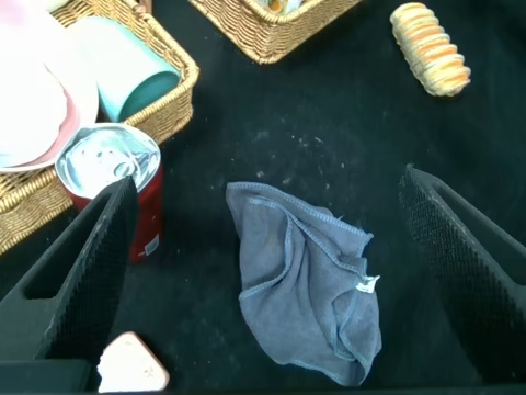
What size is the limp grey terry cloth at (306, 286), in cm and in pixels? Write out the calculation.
Physical span ~ 15.4 cm
Edges: (297, 198), (315, 368)
Apparent span = sqrt((315 - 297)**2 + (368 - 198)**2) = 171 px
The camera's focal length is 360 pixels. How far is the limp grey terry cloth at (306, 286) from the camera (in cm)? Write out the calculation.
Depth = focal length * physical span / apparent span = 360 * 15.4 / 171 = 32.4 cm
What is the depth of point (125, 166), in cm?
20.4
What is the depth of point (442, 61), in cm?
45.3
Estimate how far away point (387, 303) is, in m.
0.356
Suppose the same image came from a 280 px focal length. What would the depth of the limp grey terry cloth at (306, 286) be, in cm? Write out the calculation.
Depth = focal length * physical span / apparent span = 280 * 15.4 / 171 = 25.2 cm
